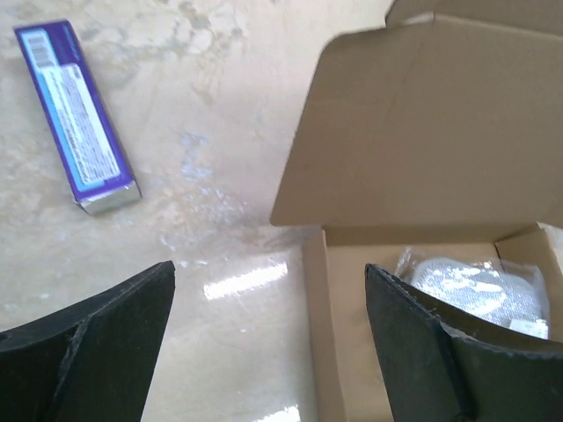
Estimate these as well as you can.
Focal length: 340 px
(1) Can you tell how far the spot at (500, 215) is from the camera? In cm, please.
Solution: 33.9 cm
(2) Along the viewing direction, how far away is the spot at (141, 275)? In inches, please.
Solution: 4.9 in
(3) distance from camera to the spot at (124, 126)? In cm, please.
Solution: 35.3 cm
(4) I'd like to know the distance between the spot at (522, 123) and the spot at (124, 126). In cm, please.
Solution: 35.4 cm
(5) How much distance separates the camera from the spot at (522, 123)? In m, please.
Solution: 0.237 m
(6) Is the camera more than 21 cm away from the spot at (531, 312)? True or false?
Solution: True
